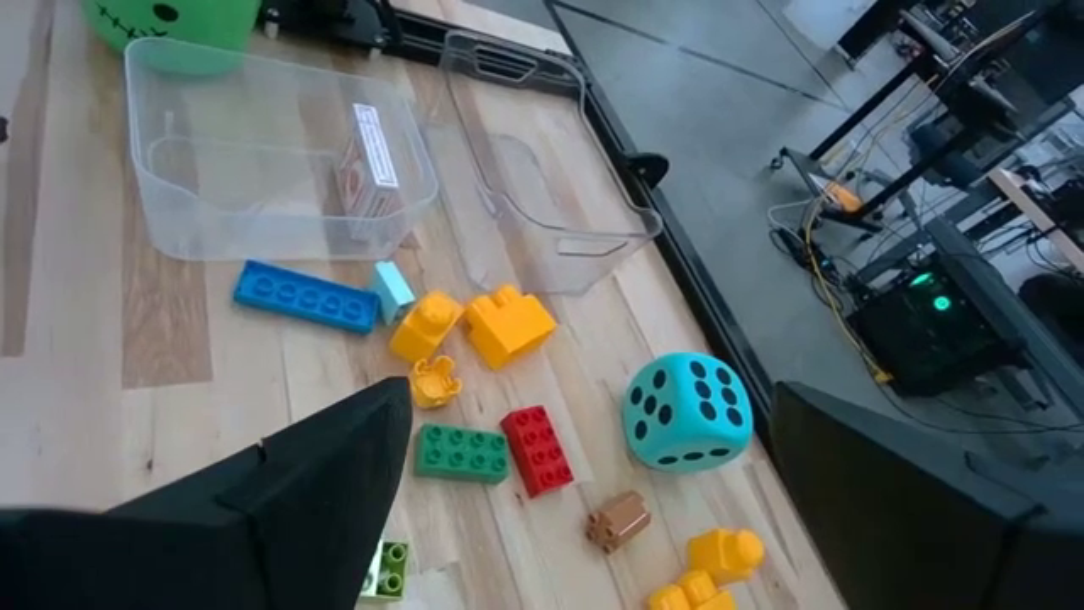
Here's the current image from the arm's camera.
Prompt: Someone behind the camera is looking at the cyan die at pixel 686,412. Which way should they turn their head to see the green brick at pixel 461,454, right or left?
Response: left

Prompt: If a divider were set up midway between the cyan die at pixel 686,412 and the green brick at pixel 461,454, which compartment would the cyan die at pixel 686,412 end up in, from the camera's view: left or right?
Response: right

Prompt: If a horizontal line sweeps up the photo from its bottom edge, which would it touch first, the green brick at pixel 461,454 or the long blue brick at pixel 276,288?
Response: the green brick

Prompt: If I poke the long blue brick at pixel 276,288 on its left side, will it slide toward the centre of the photo?
Response: yes

Prompt: Taking the top-left corner as the origin, which would have the minimum y pixel coordinate, the long blue brick at pixel 276,288 or the green brick at pixel 461,454?
Response: the long blue brick

